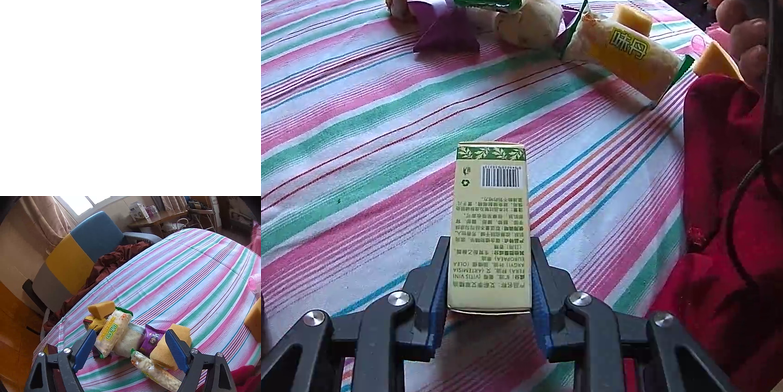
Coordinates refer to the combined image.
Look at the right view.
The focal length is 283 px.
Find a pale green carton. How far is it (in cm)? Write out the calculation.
Position in the image: (490, 217)
Endpoints: (451, 227), (530, 227)
Size in the image = 530 − 451 = 79 px
Actual size ≈ 2.8 cm
Distance = focal length × actual size ÷ size in the image = 283 × 2.8 ÷ 79 = 10.0 cm
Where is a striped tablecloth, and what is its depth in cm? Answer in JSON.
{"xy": [310, 134], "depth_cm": 15.2}
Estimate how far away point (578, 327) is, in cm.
6.9
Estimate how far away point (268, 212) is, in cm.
11.9
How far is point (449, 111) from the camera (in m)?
0.18
